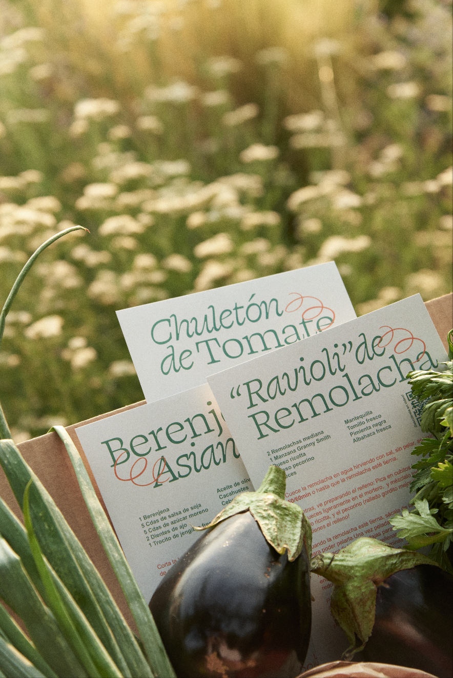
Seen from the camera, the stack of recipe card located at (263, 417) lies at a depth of 464 millimetres.
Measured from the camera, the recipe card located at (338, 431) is 473 millimetres away.
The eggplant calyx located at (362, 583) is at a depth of 407 millimetres.
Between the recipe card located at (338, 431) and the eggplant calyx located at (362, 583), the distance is 97 millimetres.
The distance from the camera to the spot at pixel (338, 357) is 483 millimetres.
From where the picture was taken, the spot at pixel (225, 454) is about 467 millimetres away.
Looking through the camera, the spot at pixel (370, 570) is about 408 millimetres away.
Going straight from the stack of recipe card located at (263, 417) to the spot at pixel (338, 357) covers 61 millimetres.
